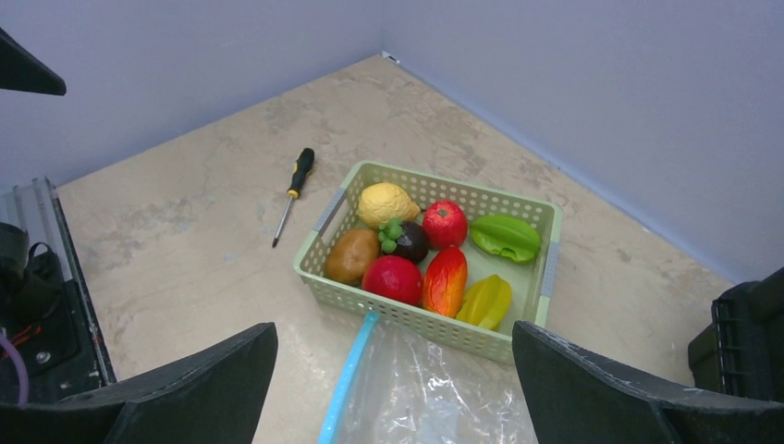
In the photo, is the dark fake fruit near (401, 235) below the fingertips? no
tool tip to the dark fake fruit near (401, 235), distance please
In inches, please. 14.9 inches
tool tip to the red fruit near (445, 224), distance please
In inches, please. 15.9 inches
